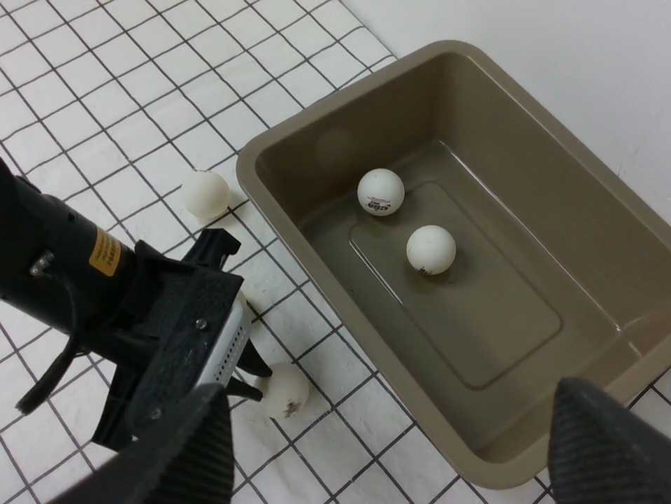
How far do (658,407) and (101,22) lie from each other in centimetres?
63.9

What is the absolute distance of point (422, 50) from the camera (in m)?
0.530

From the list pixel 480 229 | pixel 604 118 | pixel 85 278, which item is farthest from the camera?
pixel 480 229

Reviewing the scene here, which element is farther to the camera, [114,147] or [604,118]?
[114,147]

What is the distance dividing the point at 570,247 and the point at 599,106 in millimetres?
120

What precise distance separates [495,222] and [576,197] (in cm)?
8.4

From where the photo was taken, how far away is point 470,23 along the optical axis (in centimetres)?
53.2

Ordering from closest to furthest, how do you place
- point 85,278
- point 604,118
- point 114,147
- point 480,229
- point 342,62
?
point 85,278 → point 604,118 → point 480,229 → point 114,147 → point 342,62

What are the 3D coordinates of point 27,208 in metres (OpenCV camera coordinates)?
(-0.141, -0.020, 0.303)

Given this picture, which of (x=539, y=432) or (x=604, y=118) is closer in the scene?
(x=539, y=432)

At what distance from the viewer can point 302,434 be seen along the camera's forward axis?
467 millimetres

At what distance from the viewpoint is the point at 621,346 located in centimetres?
48.9

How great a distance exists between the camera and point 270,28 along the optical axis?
2.231ft

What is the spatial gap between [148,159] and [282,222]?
204 millimetres

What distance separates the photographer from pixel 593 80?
17.57 inches

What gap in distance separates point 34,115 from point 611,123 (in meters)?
0.510

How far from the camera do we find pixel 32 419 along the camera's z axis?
18.66 inches

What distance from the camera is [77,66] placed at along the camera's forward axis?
2.131 ft

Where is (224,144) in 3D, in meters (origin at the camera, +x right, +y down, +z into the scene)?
(-0.104, -0.100, 0.602)

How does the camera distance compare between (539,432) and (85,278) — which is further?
(539,432)

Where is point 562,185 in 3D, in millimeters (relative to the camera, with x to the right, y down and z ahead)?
(180, -53, 495)

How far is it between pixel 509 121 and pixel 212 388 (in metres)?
0.450

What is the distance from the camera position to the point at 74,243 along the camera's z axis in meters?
0.326
